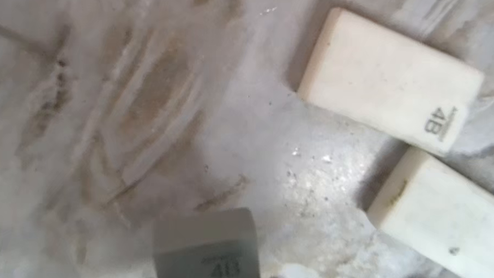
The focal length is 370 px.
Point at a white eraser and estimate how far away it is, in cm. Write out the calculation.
Pixel: (375, 78)
Edge pixels: (313, 50), (467, 115)
Span in pixels = √((467 - 313)² + (115 - 50)²) = 167 px
Physical span ≈ 4.4 cm
Distance = focal length × physical span / span in pixels = 370 × 4.4 / 167 = 9.7 cm
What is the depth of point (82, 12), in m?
0.098
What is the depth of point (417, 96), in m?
0.096
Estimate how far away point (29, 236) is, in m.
0.111
